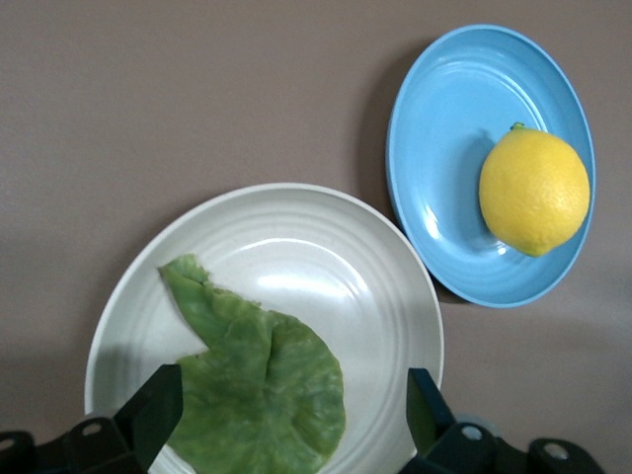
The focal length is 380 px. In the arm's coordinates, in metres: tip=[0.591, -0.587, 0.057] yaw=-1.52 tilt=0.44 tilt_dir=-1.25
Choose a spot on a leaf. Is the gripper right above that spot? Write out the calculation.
Leaf: at (258, 380)
Going straight down, the gripper lands at: (268, 362)
Gap right in the picture ≈ -0.006 m
Gap up in the picture ≈ -0.010 m
Picture right, in the arm's axes = (cos(yaw), sin(yaw)) = (cos(-1.52), sin(-1.52)) = (0.051, -0.999)
Picture up, in the arm's axes = (-sin(yaw), cos(yaw)) = (0.999, 0.051)
Move = gap right * picture right + gap up * picture up = -0.006 * (0.051, -0.999) + (-0.010) * (0.999, 0.051) = (-0.010, 0.005) m
Target = tip + move = (0.591, -0.587) + (-0.010, 0.005) = (0.581, -0.582) m
Length of the move = sqrt((-0.010)^2 + 0.005^2) = 0.011 m
Lined up (within 0.02 m)? 0.011 < 0.02, so yes
